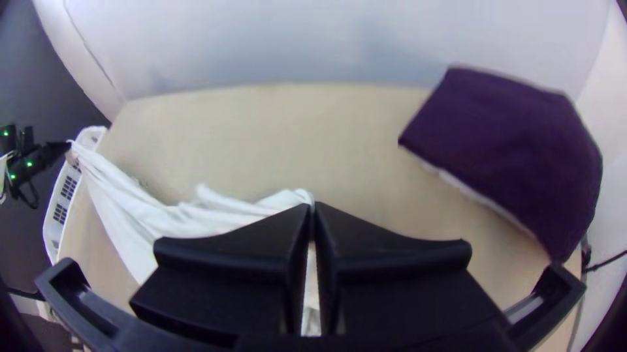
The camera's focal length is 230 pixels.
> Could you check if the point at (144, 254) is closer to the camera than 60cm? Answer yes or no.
yes
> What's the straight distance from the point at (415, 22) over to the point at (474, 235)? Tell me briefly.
It comes to 40cm.
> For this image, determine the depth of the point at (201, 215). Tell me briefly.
Maybe 28cm.
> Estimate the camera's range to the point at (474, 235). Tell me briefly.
It's roughly 22cm from the lens.
